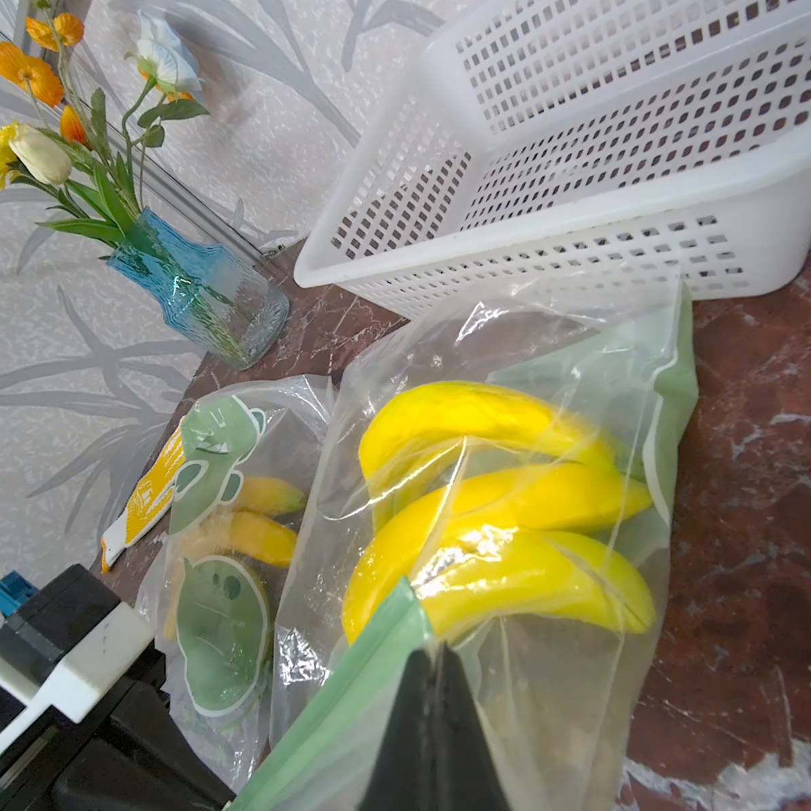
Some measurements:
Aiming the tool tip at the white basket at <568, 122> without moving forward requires 12 cm right and 12 cm up.
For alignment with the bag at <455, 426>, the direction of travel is right.
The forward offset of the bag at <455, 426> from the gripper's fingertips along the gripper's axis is 14 cm.
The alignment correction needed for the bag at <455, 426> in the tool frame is 1 cm right and 2 cm down.
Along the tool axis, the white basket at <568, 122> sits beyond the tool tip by 39 cm.
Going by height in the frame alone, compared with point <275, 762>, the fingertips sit higher.
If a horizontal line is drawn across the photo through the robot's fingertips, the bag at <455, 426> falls above it.
